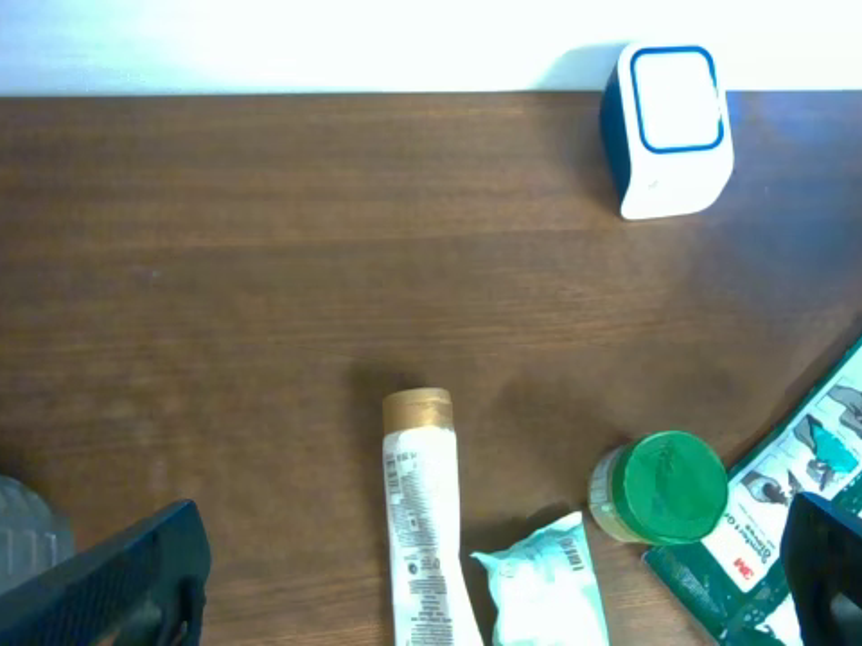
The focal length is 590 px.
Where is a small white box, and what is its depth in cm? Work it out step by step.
Location: (667, 135)
Edge pixels: (654, 46), (676, 215)
Size in the image = sqrt((676 - 654)**2 + (215 - 46)**2) = 170 px
Actual size ~ 13.7 cm
Distance = focal length * actual size / size in the image = 590 * 13.7 / 170 = 47.5 cm
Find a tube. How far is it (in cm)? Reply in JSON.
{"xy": [435, 619], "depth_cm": 34.9}
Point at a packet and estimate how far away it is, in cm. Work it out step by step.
Location: (543, 582)
Edge pixels: (494, 600), (593, 577)
Size in the image = sqrt((593 - 494)**2 + (600 - 577)**2) = 102 px
Actual size ~ 6.5 cm
Distance = focal length * actual size / size in the image = 590 * 6.5 / 102 = 37.6 cm
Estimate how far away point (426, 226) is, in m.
0.48
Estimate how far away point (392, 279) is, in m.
0.47
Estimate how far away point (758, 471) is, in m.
0.43
